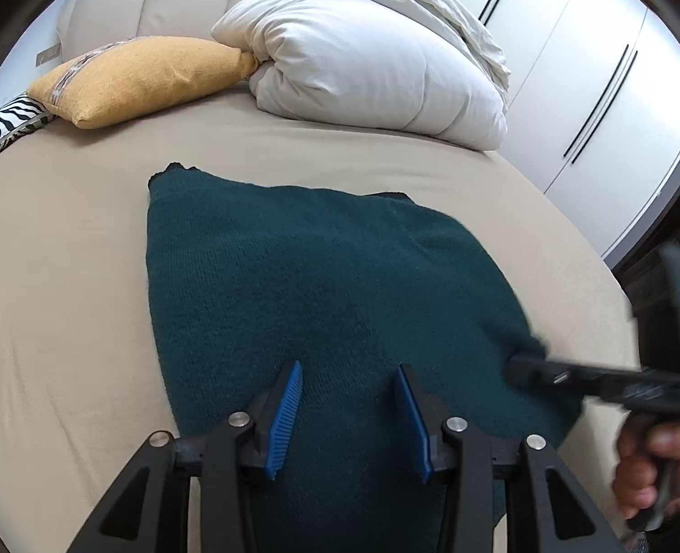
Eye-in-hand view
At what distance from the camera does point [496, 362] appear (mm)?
About 154 millimeters from the camera.
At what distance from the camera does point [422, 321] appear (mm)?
About 159 millimeters from the camera.
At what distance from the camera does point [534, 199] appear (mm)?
About 583 millimeters from the camera.
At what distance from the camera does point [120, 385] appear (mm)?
About 96 millimeters from the camera.
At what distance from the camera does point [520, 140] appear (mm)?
About 1138 millimeters from the camera.
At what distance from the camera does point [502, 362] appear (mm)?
About 156 millimeters from the camera.
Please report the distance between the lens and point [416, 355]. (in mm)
Close to 142 millimeters.
